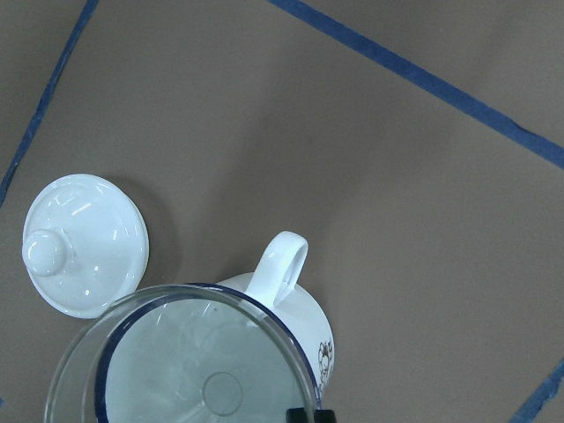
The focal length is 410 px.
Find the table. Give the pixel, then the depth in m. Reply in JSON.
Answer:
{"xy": [397, 220], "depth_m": 0.253}

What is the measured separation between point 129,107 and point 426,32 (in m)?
0.209

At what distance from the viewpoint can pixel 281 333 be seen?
18.9cm

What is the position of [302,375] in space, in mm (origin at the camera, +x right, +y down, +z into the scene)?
(9, 73, 184)

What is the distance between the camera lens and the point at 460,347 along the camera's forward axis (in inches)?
9.70

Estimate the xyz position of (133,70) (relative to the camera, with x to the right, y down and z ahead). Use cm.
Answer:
(-10.9, -10.5, 30.0)

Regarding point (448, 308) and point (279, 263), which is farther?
point (448, 308)

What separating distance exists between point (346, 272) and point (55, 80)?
0.267 meters

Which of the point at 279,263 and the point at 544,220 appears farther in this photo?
the point at 544,220

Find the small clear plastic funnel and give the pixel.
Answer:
(180, 352)

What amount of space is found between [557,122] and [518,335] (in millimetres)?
123

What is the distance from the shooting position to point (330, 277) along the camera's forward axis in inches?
10.50

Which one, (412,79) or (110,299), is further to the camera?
(110,299)

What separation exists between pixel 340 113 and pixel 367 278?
0.107 m

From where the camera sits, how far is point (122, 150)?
1.005ft

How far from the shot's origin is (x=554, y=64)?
0.225m

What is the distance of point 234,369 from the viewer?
19.7 centimetres

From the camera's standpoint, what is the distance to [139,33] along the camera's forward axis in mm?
297

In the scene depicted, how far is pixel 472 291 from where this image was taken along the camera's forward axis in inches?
9.57
